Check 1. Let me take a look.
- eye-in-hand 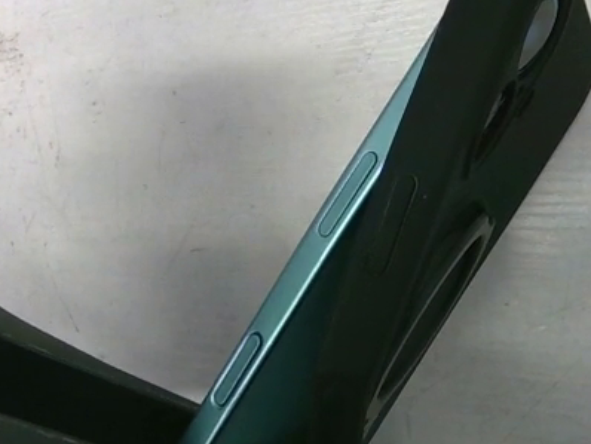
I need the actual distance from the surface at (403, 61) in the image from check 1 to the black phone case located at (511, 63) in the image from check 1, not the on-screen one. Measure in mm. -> 81
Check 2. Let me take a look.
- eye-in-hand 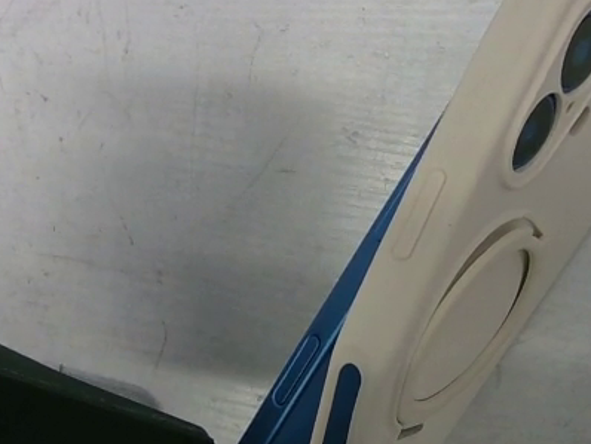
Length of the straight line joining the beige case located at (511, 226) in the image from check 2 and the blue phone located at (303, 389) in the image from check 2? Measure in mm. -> 53
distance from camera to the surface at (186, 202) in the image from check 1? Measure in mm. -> 195
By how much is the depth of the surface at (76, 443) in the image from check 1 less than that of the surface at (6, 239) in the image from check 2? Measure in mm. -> 125
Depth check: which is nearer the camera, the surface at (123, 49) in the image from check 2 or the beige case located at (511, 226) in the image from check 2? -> beige case located at (511, 226) in the image from check 2
